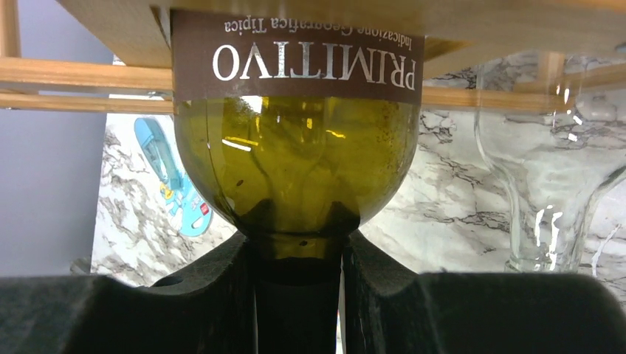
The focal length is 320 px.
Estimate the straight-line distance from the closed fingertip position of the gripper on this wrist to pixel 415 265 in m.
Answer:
0.135

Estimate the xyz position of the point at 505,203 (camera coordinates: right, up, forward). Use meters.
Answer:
(0.127, -0.016, 0.213)

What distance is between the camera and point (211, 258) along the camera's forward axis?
9.1 cm

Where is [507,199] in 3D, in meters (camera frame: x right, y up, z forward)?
(0.129, -0.014, 0.212)

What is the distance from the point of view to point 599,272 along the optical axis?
191 mm

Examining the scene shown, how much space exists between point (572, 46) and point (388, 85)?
3.9 centimetres

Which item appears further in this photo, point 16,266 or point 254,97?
point 16,266

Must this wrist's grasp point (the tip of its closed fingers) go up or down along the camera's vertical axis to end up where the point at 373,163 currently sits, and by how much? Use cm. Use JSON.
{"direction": "up", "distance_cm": 2.3}

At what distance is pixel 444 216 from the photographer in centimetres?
23.2

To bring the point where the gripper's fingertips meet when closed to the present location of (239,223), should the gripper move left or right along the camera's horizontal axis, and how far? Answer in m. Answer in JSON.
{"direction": "left", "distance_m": 0.017}

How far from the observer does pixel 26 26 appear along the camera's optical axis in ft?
1.215

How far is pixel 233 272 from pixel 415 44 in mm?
77

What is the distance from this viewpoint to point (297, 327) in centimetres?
10.4

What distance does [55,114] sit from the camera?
0.423m

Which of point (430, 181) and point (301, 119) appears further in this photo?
point (430, 181)

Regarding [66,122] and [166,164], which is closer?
[166,164]

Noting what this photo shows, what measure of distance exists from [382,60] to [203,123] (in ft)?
0.157

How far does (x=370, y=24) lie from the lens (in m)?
0.068

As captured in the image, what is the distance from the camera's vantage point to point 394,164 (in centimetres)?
9.2

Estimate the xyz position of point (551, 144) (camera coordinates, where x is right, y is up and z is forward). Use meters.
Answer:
(0.146, 0.021, 0.195)

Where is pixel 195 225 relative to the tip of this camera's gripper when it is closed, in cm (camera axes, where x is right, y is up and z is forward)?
(-12.9, -3.4, 21.2)

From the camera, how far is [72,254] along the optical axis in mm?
513

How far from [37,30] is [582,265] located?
57.7cm

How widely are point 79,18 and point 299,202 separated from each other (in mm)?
70

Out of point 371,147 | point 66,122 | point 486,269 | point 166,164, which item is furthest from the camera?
point 66,122

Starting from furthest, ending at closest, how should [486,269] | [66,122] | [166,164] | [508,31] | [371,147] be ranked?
[66,122], [166,164], [486,269], [371,147], [508,31]

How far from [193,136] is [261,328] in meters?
0.066
